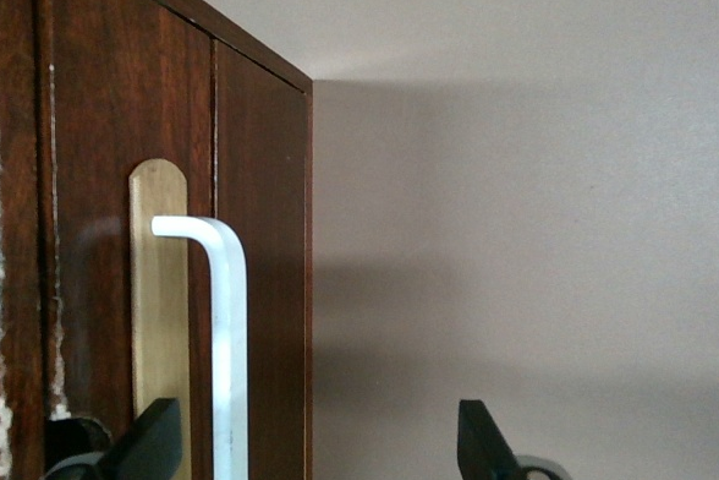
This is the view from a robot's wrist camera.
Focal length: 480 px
[request] If I wanted my jaws lined up with the handle at (220, 243), how far would I slide sideways, in cm? Leave out the unit. Count right as positive.
[reply] -3.3
[request] My hand camera: how far up or down to the handle at (220, 243) from my aim, in cm? Leave out the unit. Use signs: + is down.
[reply] -6.3
